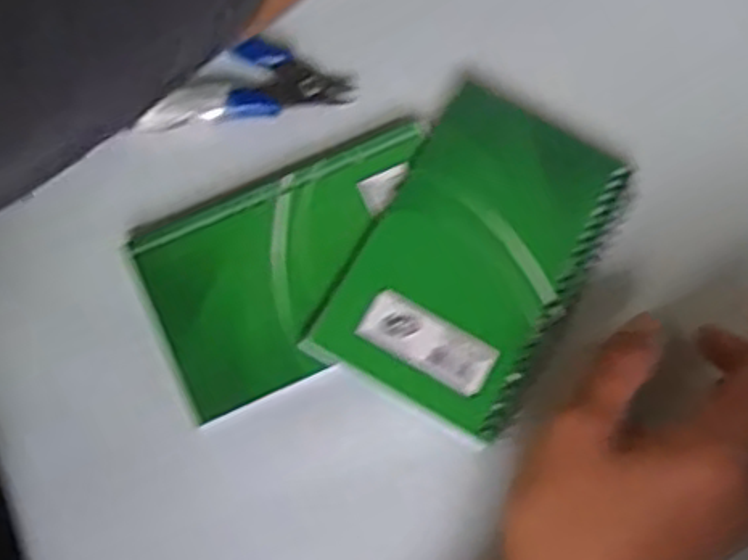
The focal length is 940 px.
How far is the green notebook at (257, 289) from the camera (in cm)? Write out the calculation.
Opposite edges: (129, 257), (423, 133)
Actual size ≈ 12.7 cm
Size in pixels = √((423 − 129)² + (257 − 133)²) = 319 px
Depth = focal length × actual size / size in pixels = 940 × 12.7 / 319 = 37.4 cm
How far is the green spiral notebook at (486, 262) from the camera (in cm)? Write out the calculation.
Opposite edges: (548, 120), (399, 395)
Actual size ≈ 12.4 cm
Size in pixels = √((548 − 399)² + (395 − 120)²) = 313 px
Depth = focal length × actual size / size in pixels = 940 × 12.4 / 313 = 37.2 cm
